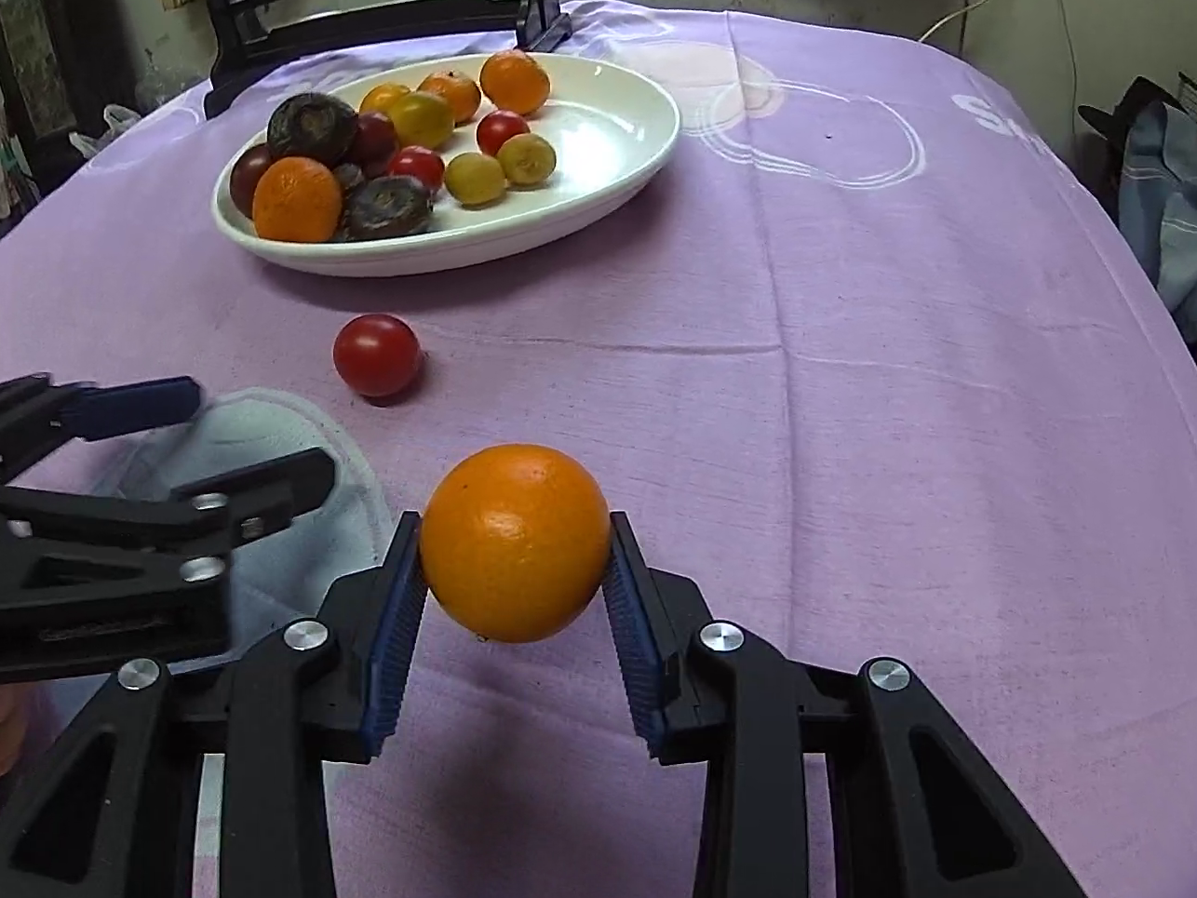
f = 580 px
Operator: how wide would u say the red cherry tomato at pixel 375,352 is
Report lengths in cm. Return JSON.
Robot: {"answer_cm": 3.0}
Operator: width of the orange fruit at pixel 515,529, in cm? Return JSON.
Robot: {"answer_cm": 3.6}
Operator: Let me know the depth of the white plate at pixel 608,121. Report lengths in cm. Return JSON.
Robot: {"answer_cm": 31.0}
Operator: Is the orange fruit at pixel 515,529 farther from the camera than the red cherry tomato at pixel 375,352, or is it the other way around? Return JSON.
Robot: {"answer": "red cherry tomato"}
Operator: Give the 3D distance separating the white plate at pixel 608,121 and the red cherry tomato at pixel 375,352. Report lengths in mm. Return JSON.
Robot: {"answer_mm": 215}
